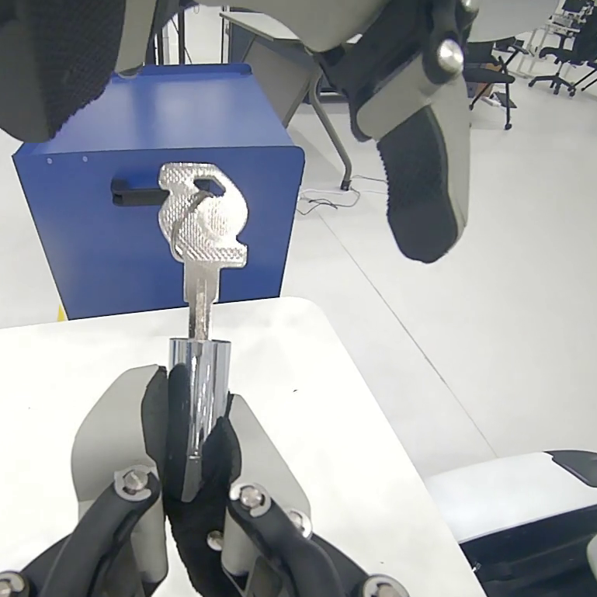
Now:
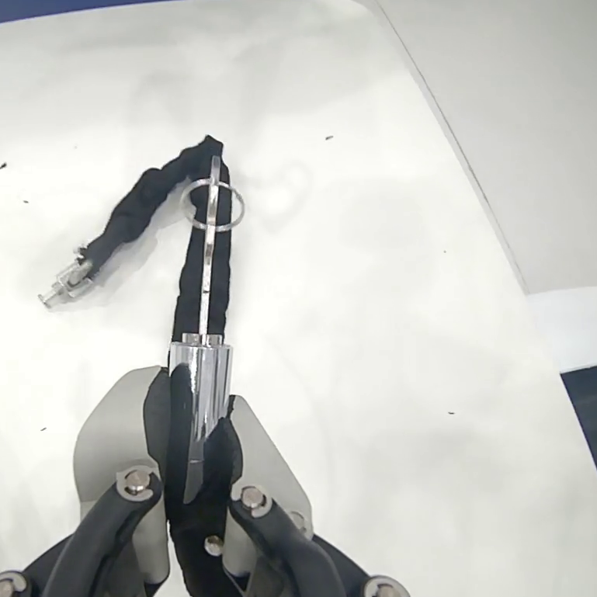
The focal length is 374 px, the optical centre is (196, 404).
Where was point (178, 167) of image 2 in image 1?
hidden
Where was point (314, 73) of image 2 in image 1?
[286, 349]
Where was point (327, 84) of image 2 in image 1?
[294, 355]
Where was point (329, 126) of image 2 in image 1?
[296, 382]
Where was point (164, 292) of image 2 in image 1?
hidden
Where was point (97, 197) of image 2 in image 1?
hidden
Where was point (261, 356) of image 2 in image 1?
hidden
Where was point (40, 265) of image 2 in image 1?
hidden
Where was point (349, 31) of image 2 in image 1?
[306, 320]
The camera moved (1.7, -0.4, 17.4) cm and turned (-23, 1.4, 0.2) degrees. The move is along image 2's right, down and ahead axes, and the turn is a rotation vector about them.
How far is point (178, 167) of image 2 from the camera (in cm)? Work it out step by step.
In image 1: hidden, so can't triangulate
Depth by eye ≈ 26.6 cm
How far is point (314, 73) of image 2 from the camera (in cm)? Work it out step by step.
In image 1: (286, 349)
Lens distortion: too large to triangulate
Depth by eye ≈ 31.5 cm
